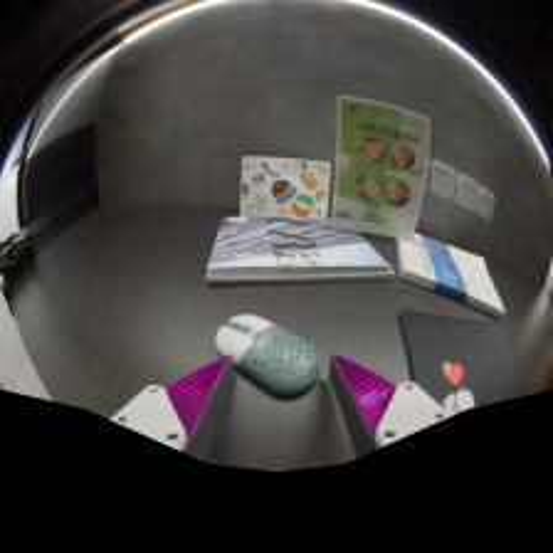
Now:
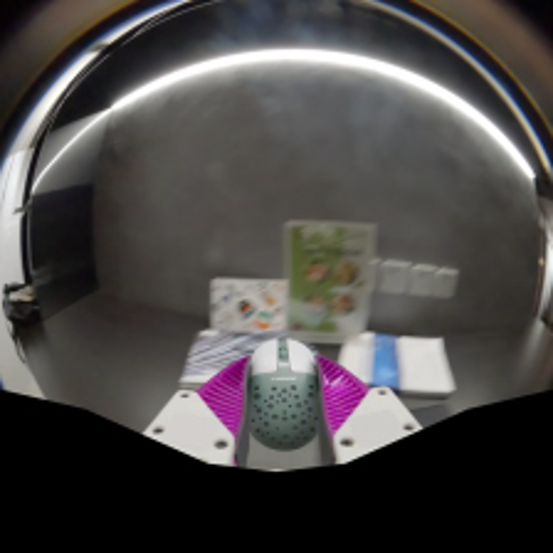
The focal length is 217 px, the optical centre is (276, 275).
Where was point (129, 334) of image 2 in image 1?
[135, 233]
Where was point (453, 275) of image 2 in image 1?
[491, 198]
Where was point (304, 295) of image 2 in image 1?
[354, 176]
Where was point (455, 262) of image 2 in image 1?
[493, 188]
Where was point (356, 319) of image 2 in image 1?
[410, 213]
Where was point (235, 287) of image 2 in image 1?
[270, 166]
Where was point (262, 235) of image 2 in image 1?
[304, 113]
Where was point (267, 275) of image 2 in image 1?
[308, 155]
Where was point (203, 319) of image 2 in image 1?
[227, 210]
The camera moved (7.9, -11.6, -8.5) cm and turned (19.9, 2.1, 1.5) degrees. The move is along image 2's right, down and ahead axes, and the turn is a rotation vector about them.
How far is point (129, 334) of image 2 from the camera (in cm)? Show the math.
In image 1: (135, 233)
Lens distortion: too large to triangulate
Depth by eye ≈ 51.3 cm
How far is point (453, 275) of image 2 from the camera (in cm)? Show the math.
In image 1: (491, 198)
Lens distortion: too large to triangulate
Depth by eye ≈ 51.8 cm
